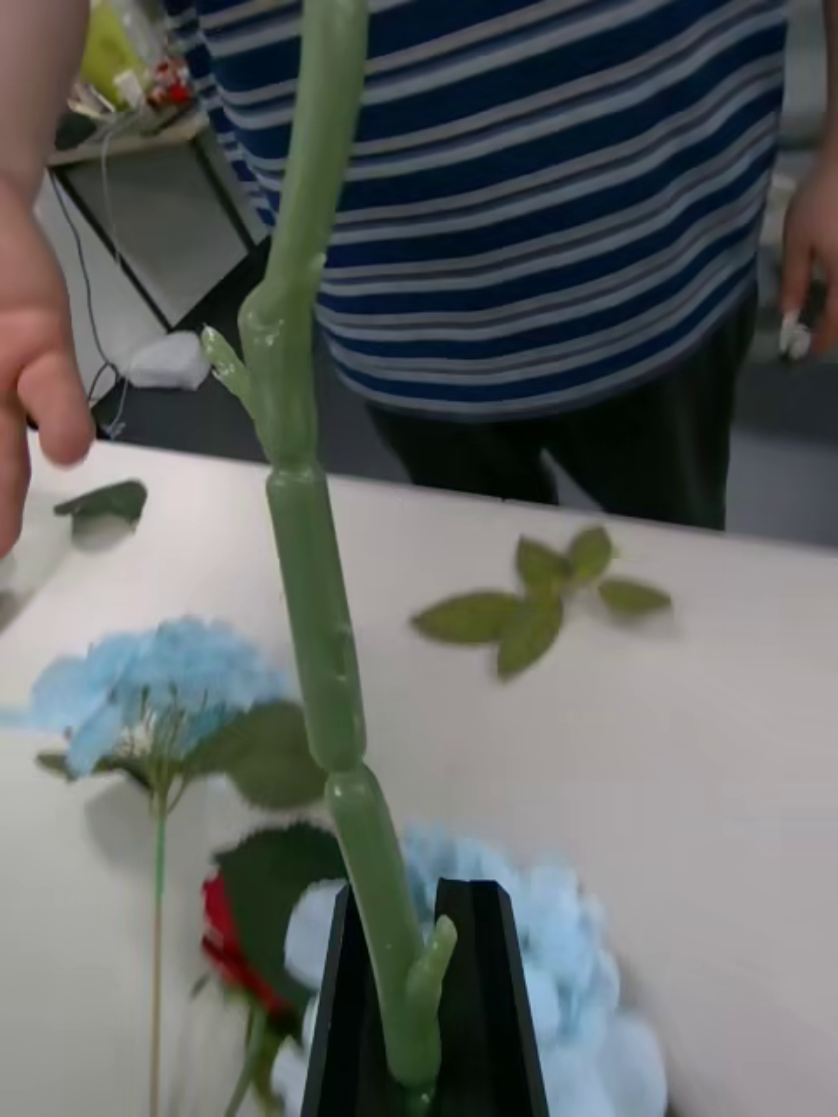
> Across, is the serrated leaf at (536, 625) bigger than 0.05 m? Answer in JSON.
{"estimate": false}
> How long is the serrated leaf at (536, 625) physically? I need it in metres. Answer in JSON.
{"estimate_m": 0.054}
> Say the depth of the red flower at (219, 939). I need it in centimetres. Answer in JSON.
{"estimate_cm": 32.0}
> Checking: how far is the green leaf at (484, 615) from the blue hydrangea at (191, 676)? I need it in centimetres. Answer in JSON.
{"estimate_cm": 18.6}
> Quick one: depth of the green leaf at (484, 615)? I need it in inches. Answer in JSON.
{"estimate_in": 17.6}
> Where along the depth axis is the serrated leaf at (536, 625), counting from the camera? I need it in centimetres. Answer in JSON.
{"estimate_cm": 41.9}
